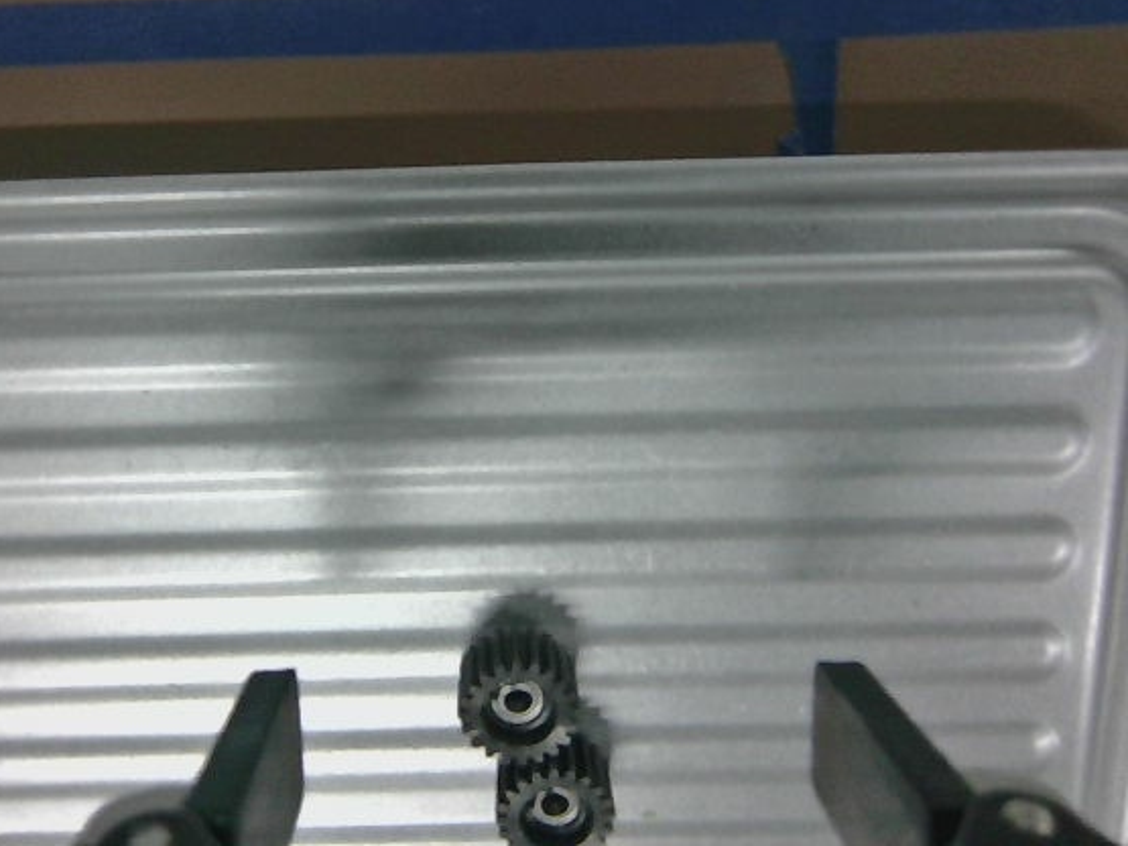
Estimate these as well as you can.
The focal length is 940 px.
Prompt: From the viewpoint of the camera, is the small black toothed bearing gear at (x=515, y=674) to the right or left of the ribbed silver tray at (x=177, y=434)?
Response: Right.

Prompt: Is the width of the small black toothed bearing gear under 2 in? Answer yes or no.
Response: Yes.

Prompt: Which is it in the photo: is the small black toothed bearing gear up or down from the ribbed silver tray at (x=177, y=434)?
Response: Down.

